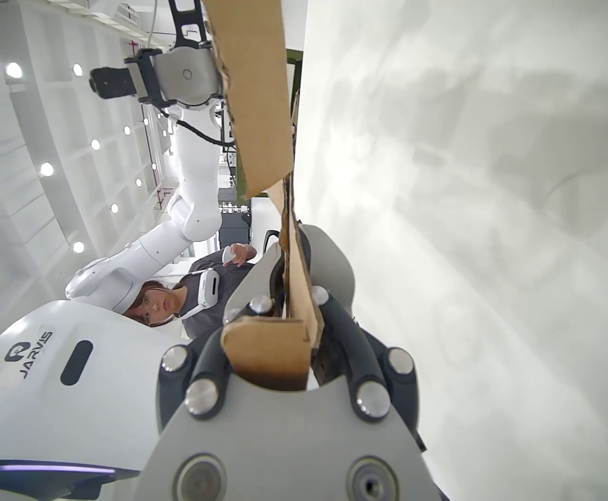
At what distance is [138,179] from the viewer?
236.30 inches

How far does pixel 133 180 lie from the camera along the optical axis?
5.81 meters

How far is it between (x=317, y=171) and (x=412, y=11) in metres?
0.34

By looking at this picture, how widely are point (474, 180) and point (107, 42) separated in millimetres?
7882

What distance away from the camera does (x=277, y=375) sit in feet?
0.22

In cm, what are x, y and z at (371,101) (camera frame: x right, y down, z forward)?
(10.5, -20.3, 31.8)

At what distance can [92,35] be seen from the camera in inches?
167.06

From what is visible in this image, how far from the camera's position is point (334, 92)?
0.43m

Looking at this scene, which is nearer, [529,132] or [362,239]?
[529,132]

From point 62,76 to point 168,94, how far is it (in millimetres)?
6246

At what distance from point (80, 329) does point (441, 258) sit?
52.2cm

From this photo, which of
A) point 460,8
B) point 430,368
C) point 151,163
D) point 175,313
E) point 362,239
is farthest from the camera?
point 151,163

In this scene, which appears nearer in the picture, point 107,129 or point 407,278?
point 407,278

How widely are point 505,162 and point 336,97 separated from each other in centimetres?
35.1

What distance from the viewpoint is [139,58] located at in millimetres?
181

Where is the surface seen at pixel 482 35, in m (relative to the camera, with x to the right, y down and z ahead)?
(0.150, -0.168, 0.162)

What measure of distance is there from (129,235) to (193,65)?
670.2cm

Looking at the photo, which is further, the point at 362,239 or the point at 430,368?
the point at 362,239

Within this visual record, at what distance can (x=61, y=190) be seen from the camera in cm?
386.5

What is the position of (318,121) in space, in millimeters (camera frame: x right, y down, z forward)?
(45, -283, 524)

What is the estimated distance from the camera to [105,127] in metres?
4.86

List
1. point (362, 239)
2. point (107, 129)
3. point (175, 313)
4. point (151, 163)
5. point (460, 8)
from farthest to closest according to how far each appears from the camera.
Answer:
1. point (151, 163)
2. point (107, 129)
3. point (175, 313)
4. point (362, 239)
5. point (460, 8)

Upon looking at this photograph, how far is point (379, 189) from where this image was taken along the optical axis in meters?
0.32
